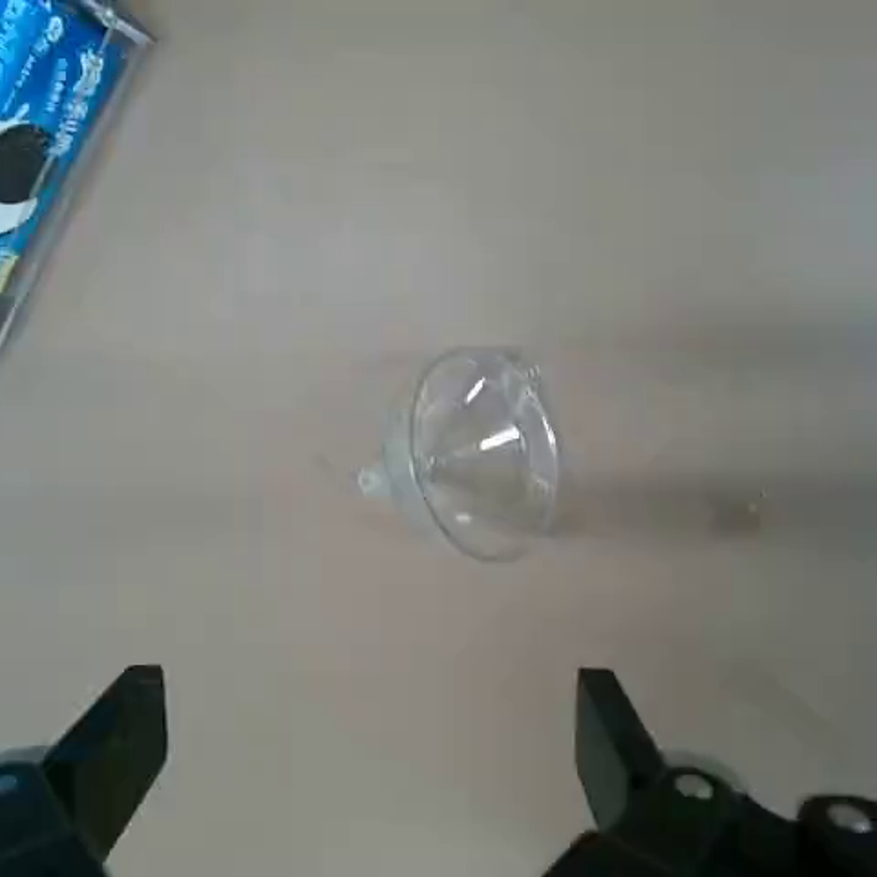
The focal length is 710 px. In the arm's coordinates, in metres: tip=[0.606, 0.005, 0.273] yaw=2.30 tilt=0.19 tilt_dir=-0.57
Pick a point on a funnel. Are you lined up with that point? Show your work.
Funnel: pixel (468, 466)
Where the gripper would land: (491, 454)
Offset right in the picture ≈ -0.014 m
Offset up in the picture ≈ -0.008 m
Picture right, in the arm's axes = (cos(yaw), sin(yaw)) = (cos(2.30), sin(2.30)) = (-0.666, 0.746)
Picture up, in the arm's axes = (-sin(yaw), cos(yaw)) = (-0.746, -0.666)
Move = offset right × picture right + offset up × picture up = -0.014 × (-0.666, 0.746) + (-0.008) × (-0.746, -0.666) = (0.015, -0.005) m
Goal = tip + move = (0.606, 0.005) + (0.015, -0.005) = (0.621, 0.000) m
Distance to move = √(0.015² + (-0.005)²) = 0.016 m
Lined up (within 0.02 m)? 0.016 < 0.02, so yes
